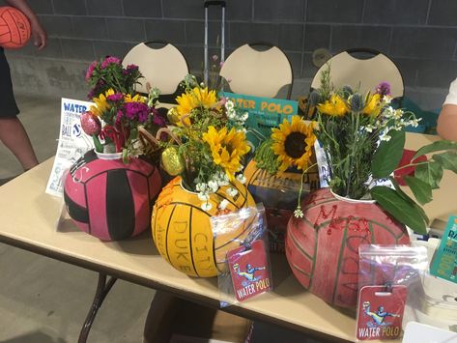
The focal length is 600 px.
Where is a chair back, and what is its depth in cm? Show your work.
Location: (362, 71)
Edges: (319, 69), (401, 75)
Size in pixels = √((401 − 319)² + (75 − 69)²) = 82 px
True size ≈ 37.2 cm
Depth = focal length × true size ÷ size in pixels = 600 × 37.2 ÷ 82 = 272.2 cm
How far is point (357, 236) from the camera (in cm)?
113.2
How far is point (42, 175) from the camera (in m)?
1.738
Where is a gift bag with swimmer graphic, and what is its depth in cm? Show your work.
Location: (243, 256)
Edges: (242, 300), (244, 208)
Size in pixels = √((244 − 242)² + (300 − 208)²) = 92 px
True size ≈ 19.0 cm
Depth = focal length × true size ÷ size in pixels = 600 × 19.0 ÷ 92 = 123.9 cm
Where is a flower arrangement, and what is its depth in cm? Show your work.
Location: (205, 140)
Edges: (194, 76), (207, 204)
Size in pixels = √((207 − 194)² + (204 − 76)²) = 129 px
True size ≈ 25.6 cm
Depth = focal length × true size ÷ size in pixels = 600 × 25.6 ÷ 129 = 119.1 cm
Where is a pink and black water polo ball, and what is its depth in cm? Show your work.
Location: (111, 196)
Edges: (64, 194), (156, 197)
Size in pixels = √((156 − 64)² + (197 − 194)²) = 92 px
True size ≈ 20.5 cm
Depth = focal length × true size ÷ size in pixels = 600 × 20.5 ÷ 92 = 133.7 cm
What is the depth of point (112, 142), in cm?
136.6
